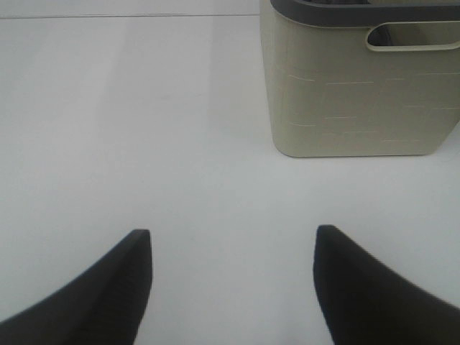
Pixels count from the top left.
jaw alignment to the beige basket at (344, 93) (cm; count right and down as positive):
[+12.5, -0.3]
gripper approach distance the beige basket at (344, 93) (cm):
27.4
